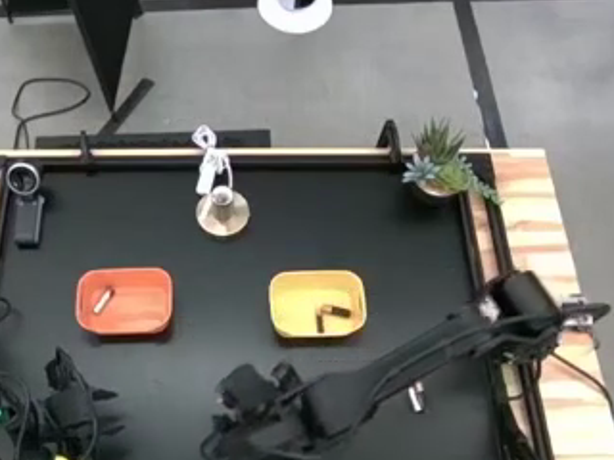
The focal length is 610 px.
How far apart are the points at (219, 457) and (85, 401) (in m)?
0.192
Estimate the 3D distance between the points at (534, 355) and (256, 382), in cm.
42.7
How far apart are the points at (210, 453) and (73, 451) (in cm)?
20.1
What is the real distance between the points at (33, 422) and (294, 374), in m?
0.364
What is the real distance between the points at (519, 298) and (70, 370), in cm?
59.7
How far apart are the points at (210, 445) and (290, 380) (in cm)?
15.3
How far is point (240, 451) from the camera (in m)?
0.711
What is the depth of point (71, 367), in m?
0.883
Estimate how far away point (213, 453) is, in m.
0.791
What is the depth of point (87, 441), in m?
0.853
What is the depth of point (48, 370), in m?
0.899
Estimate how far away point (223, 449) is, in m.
0.799
